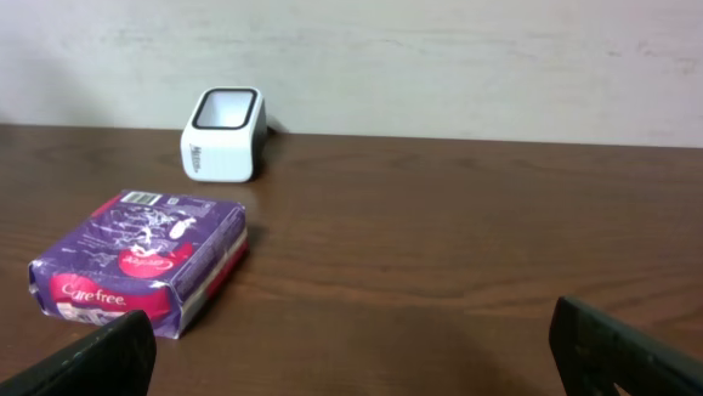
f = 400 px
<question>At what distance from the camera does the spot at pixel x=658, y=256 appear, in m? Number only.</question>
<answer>0.369</answer>
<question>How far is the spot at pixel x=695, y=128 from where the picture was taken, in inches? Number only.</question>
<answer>22.1</answer>
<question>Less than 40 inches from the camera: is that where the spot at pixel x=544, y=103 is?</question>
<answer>yes</answer>
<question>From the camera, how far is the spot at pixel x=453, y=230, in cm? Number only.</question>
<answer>40.6</answer>
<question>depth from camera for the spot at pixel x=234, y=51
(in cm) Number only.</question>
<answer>56.2</answer>
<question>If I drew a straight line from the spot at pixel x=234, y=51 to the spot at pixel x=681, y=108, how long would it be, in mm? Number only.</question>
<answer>633</answer>
